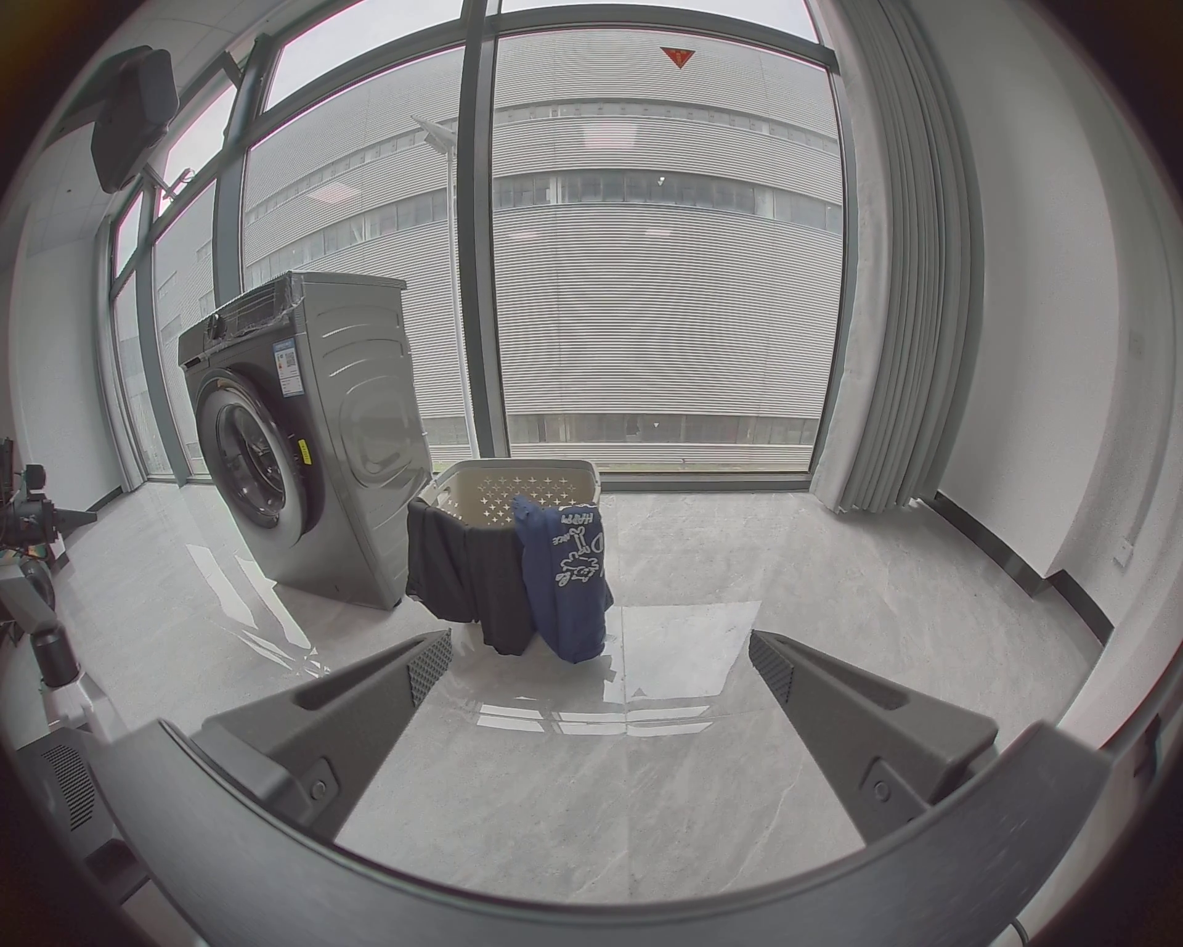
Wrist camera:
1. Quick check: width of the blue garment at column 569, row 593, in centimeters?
15.0 centimeters.
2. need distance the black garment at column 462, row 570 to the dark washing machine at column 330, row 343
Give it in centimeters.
54.5 centimeters.
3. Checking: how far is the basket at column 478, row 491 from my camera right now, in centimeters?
82.9 centimeters.
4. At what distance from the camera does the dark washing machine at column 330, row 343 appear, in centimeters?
52.1 centimeters.
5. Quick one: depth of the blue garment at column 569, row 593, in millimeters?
570 millimeters.
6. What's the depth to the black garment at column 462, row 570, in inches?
23.4 inches.
